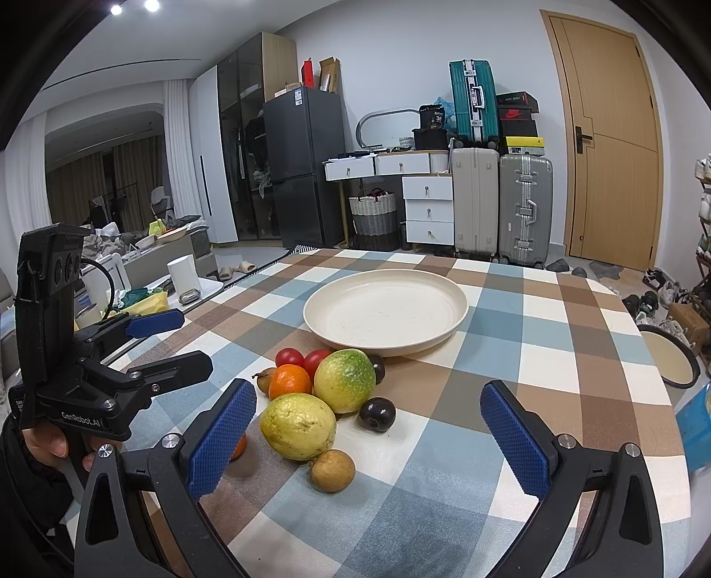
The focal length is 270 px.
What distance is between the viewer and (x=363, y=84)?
1.764 meters

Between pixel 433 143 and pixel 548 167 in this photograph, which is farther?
pixel 433 143

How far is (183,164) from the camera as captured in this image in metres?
2.527

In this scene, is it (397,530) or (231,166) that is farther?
(231,166)

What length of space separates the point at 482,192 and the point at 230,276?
187.9cm

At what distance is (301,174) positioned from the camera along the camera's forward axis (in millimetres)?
1981

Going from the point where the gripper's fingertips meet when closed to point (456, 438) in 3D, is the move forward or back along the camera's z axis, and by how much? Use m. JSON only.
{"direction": "forward", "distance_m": 0.048}

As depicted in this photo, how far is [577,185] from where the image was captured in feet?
4.818

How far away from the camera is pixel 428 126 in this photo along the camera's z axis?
1.546 m

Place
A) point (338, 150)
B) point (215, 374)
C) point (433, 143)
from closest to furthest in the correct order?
point (215, 374), point (433, 143), point (338, 150)

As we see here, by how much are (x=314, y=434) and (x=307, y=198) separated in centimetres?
219.2

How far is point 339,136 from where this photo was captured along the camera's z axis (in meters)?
2.004

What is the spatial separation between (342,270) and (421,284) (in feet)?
0.583

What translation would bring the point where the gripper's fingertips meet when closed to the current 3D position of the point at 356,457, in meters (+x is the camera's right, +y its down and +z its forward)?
(-0.009, 0.070, 0.044)

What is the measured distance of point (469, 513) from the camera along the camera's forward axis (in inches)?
4.83

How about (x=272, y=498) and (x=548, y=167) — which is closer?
(x=272, y=498)

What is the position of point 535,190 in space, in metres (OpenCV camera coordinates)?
(0.997, -0.703, 1.295)

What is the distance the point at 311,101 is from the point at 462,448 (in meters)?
2.333

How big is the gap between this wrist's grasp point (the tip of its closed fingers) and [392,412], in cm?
7.5

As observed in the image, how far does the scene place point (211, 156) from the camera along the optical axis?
243.9cm

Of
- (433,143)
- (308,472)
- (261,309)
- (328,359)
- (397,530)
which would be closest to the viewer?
(397,530)

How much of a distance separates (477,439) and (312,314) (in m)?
0.237

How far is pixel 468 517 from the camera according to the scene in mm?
120

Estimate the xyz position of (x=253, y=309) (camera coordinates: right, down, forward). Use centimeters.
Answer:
(-17.8, 0.3, 39.9)

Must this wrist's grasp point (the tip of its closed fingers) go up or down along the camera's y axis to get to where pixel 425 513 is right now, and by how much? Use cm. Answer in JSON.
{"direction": "down", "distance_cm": 8.9}

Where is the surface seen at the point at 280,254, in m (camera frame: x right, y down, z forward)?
(-0.795, -0.482, 2.346)
